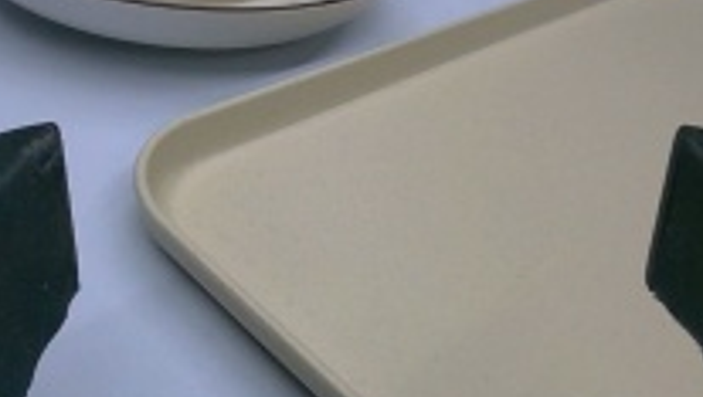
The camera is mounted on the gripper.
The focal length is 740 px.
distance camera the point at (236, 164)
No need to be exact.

Approx. 8 in

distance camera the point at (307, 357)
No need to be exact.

Approx. 6 in

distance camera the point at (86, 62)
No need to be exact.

Approx. 10 in

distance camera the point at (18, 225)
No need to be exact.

Approx. 3 in

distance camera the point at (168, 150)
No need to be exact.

Approx. 8 in

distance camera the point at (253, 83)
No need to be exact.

Approx. 10 in

